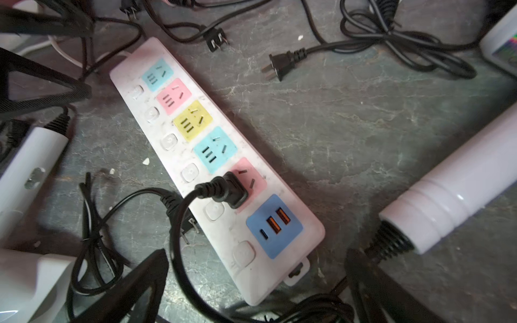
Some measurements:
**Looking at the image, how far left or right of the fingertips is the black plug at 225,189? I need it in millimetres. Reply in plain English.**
Measured sideways from the fingers, the position of the black plug at 225,189 is 24 millimetres left.

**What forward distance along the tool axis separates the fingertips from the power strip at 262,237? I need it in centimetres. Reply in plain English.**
The axial distance from the jaws to the power strip at 262,237 is 4 centimetres.

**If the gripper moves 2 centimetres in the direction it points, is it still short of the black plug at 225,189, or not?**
yes

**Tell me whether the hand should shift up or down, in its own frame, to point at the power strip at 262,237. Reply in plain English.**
In the gripper's frame, pointing straight at the power strip at 262,237 requires the gripper to move down.

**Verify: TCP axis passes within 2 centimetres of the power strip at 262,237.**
no

